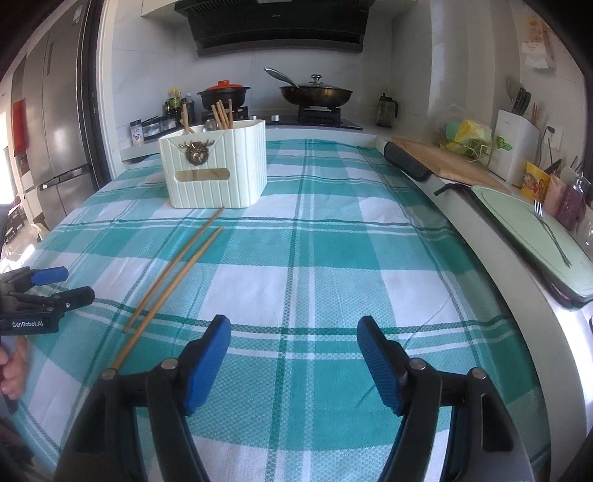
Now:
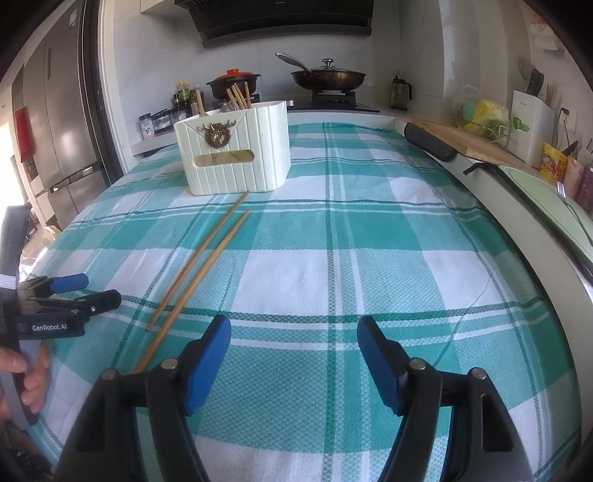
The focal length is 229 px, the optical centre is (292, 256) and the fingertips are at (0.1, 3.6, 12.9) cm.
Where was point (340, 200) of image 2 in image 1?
[307, 220]
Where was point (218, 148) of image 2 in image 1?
[197, 165]
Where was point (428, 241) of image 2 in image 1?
[388, 261]
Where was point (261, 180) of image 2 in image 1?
[235, 197]
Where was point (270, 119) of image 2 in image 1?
[246, 140]
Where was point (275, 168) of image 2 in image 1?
[250, 186]
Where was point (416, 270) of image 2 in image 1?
[371, 288]
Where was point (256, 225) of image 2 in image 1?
[226, 241]
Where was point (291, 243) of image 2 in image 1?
[256, 259]
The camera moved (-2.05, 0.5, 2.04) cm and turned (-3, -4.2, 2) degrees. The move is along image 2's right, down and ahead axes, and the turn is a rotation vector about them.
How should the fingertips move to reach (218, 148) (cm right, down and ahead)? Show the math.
Match in image 1: (197, 165)
Lens distortion: too large to triangulate
Depth ≈ 28.1 cm
Right of the camera ≈ -10.4 cm
Down from the camera ≈ -15.2 cm
From the fingertips = (right, down, depth) − fingertips = (-10.4, -15.2, 28.1) − (0.1, 3.6, 12.9) = (-10.5, -18.8, 15.2) cm
Would the fingertips close on that exact spot? no
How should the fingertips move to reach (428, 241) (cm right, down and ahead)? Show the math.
Match in image 1: (388, 261)
Lens distortion: too large to triangulate
Depth ≈ 21.9 cm
Right of the camera ≈ 14.9 cm
Down from the camera ≈ -1.7 cm
From the fingertips = (right, down, depth) − fingertips = (14.9, -1.7, 21.9) − (0.1, 3.6, 12.9) = (14.8, -5.3, 9.0) cm
Would the fingertips close on that exact spot? no
